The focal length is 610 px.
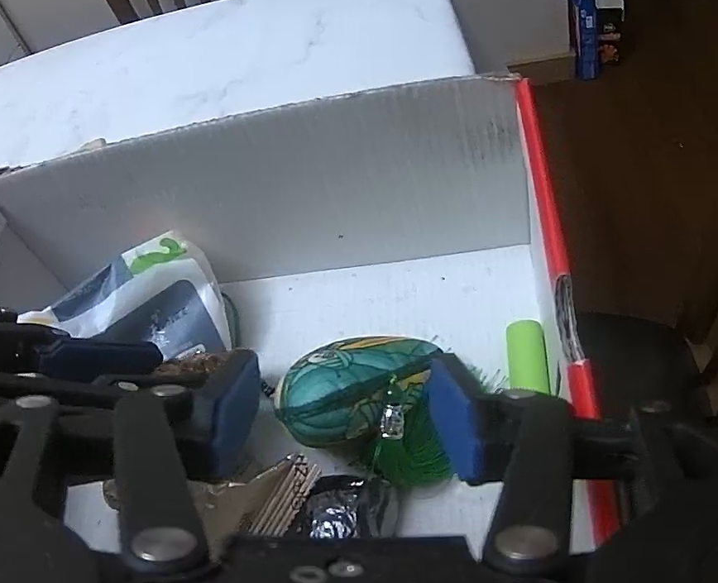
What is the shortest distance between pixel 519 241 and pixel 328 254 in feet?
0.324

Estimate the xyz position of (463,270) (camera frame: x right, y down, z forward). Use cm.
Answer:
(5.3, -1.0, 31.1)

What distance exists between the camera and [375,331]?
12.06 inches

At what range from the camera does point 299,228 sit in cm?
30.7

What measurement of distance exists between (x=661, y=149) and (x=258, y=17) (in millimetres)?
1082

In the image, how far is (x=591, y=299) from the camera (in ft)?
3.664

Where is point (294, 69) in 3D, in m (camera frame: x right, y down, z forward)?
(-0.050, -0.169, 0.448)

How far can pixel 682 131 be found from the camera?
1.266m

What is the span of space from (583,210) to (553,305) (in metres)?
1.135

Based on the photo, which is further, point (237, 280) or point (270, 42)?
point (270, 42)

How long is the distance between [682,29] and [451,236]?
1.594 metres

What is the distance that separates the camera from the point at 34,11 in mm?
1228

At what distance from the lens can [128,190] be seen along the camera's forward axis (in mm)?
287

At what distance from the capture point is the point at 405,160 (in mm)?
266

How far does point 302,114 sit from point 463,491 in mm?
174

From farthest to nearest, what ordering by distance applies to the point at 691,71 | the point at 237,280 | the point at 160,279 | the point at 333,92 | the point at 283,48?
the point at 691,71 > the point at 283,48 > the point at 333,92 > the point at 237,280 > the point at 160,279

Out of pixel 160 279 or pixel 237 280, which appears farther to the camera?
pixel 237 280

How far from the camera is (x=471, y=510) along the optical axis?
0.810 feet

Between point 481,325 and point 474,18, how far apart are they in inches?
47.62

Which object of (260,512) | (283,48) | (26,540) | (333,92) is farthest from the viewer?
(283,48)

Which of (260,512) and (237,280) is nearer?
(260,512)

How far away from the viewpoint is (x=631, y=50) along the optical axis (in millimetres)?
1447

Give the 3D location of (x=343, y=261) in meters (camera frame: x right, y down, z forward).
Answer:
(-0.008, -0.016, 0.326)
